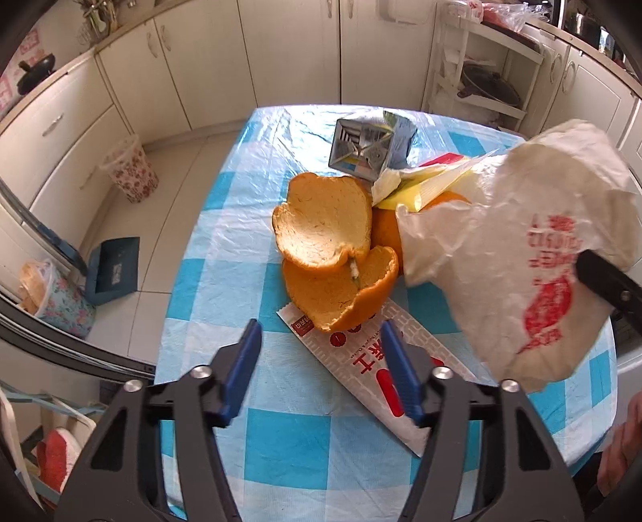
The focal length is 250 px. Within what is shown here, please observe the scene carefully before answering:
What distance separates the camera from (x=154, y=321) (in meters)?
0.611

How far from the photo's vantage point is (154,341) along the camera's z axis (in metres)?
0.582

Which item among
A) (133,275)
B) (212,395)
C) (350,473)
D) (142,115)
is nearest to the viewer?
(212,395)

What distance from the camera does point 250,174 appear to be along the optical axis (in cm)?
25.1

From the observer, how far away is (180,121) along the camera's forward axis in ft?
3.060

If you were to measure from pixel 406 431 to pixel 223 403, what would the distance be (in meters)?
0.127

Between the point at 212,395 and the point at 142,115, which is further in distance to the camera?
the point at 142,115

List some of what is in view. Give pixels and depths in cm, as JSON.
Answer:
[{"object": "orange peel", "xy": [329, 248], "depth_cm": 16.2}, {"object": "yellow packet", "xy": [425, 187], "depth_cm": 14.3}, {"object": "flattened silver carton", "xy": [361, 147], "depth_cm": 17.0}, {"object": "pan", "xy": [487, 86], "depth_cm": 59.0}, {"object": "blue dustpan", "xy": [114, 269], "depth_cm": 69.2}, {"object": "flowered waste bin", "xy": [131, 170], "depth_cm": 73.0}]

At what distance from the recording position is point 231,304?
0.179 metres

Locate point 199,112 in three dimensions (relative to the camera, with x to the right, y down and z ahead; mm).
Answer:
(-561, -697, 907)

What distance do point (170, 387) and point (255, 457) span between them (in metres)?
0.101

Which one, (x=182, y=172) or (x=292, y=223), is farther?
(x=182, y=172)

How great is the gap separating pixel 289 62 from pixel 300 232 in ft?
3.134

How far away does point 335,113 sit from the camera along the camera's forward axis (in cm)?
31.2

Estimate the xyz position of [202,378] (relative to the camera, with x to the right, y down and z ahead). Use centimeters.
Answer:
(-3.9, 3.9, 6.8)

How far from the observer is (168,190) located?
0.882m

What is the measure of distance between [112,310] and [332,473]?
2.902 feet

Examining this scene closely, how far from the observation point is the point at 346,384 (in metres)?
0.147
